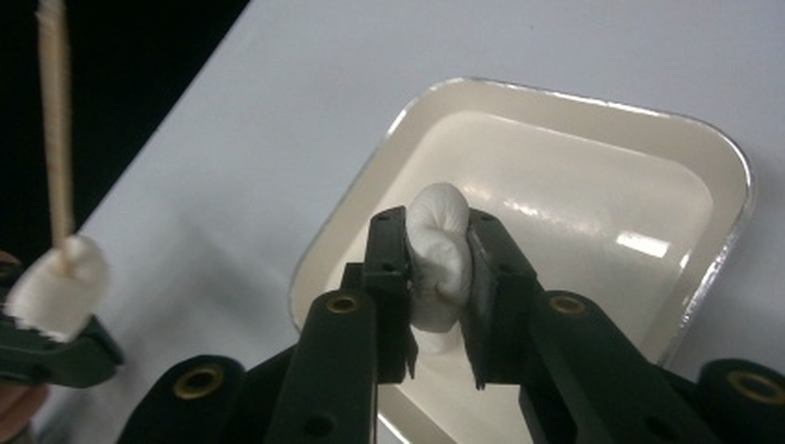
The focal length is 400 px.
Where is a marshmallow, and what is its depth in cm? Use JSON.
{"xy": [437, 211], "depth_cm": 9.9}
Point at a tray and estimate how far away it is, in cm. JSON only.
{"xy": [611, 182], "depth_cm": 16.2}
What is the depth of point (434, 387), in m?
0.162
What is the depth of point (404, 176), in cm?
21.9
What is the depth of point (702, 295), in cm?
11.7
